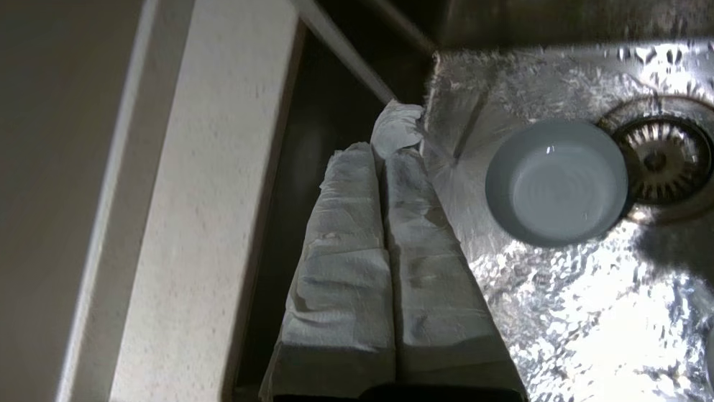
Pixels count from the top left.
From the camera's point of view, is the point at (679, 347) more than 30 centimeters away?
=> Yes.
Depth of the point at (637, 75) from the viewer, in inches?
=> 16.7
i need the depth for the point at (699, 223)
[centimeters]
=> 39.1
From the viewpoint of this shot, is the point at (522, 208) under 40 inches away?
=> Yes.
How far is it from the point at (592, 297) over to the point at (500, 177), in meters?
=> 0.136
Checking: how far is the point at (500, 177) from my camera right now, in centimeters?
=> 47.0
